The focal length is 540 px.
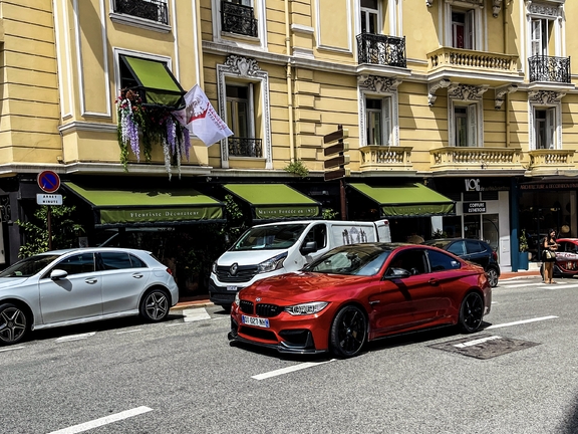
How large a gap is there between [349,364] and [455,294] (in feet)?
8.50

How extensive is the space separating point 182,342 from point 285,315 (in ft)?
8.34

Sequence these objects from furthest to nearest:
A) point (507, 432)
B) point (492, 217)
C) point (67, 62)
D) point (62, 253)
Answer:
point (492, 217), point (67, 62), point (62, 253), point (507, 432)

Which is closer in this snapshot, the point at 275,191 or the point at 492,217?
the point at 275,191

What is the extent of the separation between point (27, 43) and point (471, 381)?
12.9 meters

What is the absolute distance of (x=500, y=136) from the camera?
908 inches

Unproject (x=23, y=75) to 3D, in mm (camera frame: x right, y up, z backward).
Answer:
(-6582, 3496, -13290)

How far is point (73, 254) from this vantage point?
965 centimetres

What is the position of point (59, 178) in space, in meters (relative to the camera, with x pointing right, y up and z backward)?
(-5.59, 0.94, -13.07)

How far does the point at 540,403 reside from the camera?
17.5 feet

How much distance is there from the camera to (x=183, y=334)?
364 inches

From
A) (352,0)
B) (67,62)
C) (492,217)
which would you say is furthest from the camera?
(492,217)

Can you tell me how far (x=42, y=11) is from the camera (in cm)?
1368

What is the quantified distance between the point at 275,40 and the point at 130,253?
10179mm

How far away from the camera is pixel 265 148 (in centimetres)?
1763

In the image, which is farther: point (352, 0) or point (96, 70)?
point (352, 0)

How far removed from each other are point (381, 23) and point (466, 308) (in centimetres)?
1484

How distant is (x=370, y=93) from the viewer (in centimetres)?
2004

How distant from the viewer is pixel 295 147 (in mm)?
18300

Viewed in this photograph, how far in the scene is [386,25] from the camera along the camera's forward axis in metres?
20.4

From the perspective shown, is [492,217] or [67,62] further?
[492,217]

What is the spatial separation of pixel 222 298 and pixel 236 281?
504mm

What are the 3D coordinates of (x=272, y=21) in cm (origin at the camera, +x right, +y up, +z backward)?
(-55, 647, -1785)
